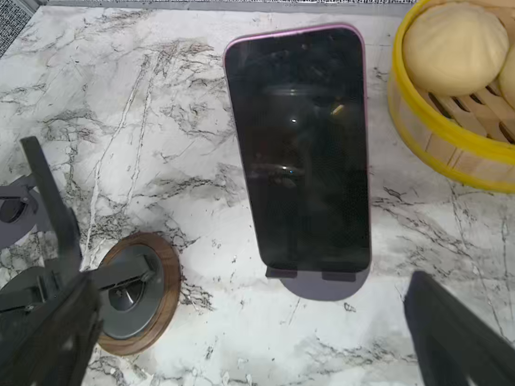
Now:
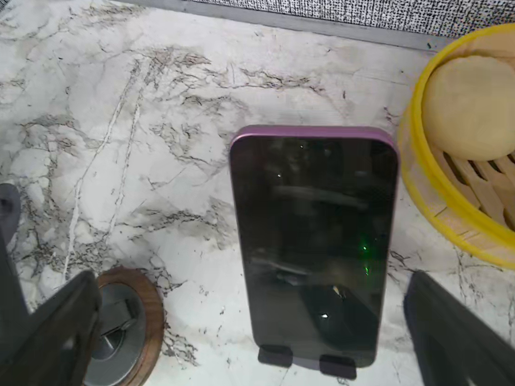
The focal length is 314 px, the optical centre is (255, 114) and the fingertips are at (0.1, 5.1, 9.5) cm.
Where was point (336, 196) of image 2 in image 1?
[318, 90]
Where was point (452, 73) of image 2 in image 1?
[428, 18]
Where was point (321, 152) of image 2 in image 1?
[299, 47]
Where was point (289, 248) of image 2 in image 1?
[283, 149]
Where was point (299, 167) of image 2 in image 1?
[282, 65]
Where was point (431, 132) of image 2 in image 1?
[414, 74]
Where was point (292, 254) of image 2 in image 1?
[286, 156]
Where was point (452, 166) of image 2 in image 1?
[437, 104]
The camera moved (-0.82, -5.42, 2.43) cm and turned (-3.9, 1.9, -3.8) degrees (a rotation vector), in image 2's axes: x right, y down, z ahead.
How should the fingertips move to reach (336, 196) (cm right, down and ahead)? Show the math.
Same point in image 1: (318, 90)
Lens distortion: small
Without the rotation = (318, 90) rotated by (3.9, -1.9, 3.8) degrees = (310, 72)
Shift in y = 72 - 196 = -124 px
Pixels from centre = 72 - 114 = -42 px
Depth = (focal length * move down - pixels from centre * move ahead) / shift = (314 * (-5.42) - (-42) * 2.43) / (-124) = (-1701.88 - (-102.06)) / (-124) = -1599.82 / (-124) = 12.9 cm
Right of the camera ~ 3.3 cm
Down from the camera ~ 3.2 cm
From the fingertips = (right, down, depth) - fingertips = (3.3, 3.2, 12.9) - (0.1, 5.1, 9.5) = (3.2, -1.9, 3.4) cm
Between the fingers? no
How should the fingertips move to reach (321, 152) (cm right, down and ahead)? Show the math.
Same point in image 1: (299, 47)
Lens distortion: small
Without the rotation = (299, 47) rotated by (3.9, -1.9, 3.8) degrees = (294, 27)
Shift in y = 27 - 152 = -125 px
Pixels from centre = 27 - 114 = -87 px
Depth = (focal length * move down - pixels from centre * move ahead) / shift = (314 * (-5.42) - (-87) * 2.43) / (-125) = (-1701.88 - (-211.41)) / (-125) = -1490.47 / (-125) = 11.9 cm
Right of the camera = (x - centre x) * depth / focal length = (321 - 255) * 11.9 / 314 = 2.5 cm
Down from the camera = (y - centre y) * depth / focal length = (152 - 114) * 11.9 / 314 = 1.4 cm
From the fingertips = (right, down, depth) - fingertips = (2.5, 1.4, 11.9) - (0.1, 5.1, 9.5) = (2.4, -3.7, 2.4) cm
Between the fingers? no
